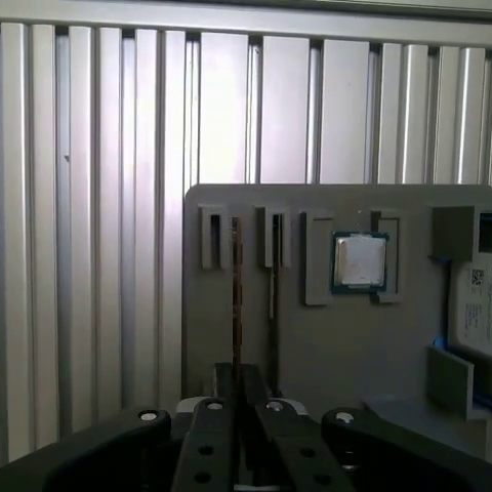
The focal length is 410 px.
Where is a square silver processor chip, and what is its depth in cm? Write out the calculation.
Pixel: (360, 267)
Edge pixels: (358, 287), (360, 235)
Size in the image = √((360 − 358)² + (287 − 235)²) = 52 px
Physical size ≈ 3.2 cm
Depth = focal length × physical size / size in the image = 410 × 3.2 / 52 = 25.2 cm
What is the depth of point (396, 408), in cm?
25.9
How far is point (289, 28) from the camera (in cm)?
25.3
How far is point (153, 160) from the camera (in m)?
0.252
